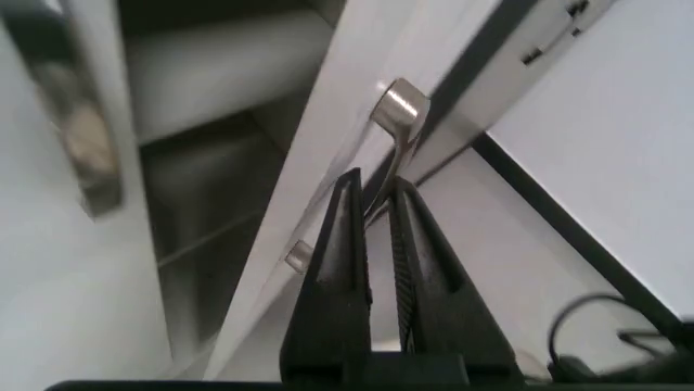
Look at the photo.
Could you work out the distance between the spot at (514, 280) and the spot at (459, 192) (inches)? ~12 inches
The spot at (458, 179) is further than the spot at (514, 311) by how much (inches)? ~6 inches
Need depth of the spot at (459, 192) from the camera. Measure in inches. ~43 inches
What's the distance to the spot at (514, 280) from the camera position (inches)? ~39 inches
